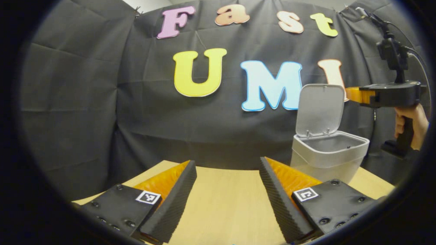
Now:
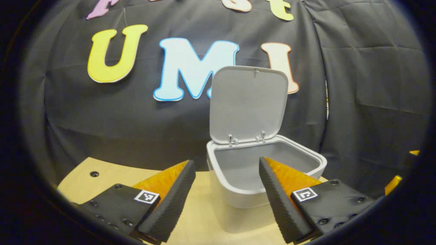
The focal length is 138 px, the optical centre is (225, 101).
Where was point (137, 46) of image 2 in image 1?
[221, 67]
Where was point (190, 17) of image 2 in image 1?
[259, 41]
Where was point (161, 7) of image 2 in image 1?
[231, 31]
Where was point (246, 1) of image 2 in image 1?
[297, 22]
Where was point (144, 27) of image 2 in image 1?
[224, 51]
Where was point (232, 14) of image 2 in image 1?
[291, 36]
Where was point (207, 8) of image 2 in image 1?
[270, 32]
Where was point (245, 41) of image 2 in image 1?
[305, 60]
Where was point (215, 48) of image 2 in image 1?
[284, 68]
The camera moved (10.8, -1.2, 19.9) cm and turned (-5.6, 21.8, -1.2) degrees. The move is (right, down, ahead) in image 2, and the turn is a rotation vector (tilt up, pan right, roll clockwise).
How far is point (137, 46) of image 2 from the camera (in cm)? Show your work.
Match in image 1: (221, 67)
Lens distortion: too large to triangulate
Estimated depth ≈ 51.8 cm
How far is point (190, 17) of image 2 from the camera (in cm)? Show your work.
Match in image 1: (259, 41)
Lens distortion: too large to triangulate
Estimated depth ≈ 58.6 cm
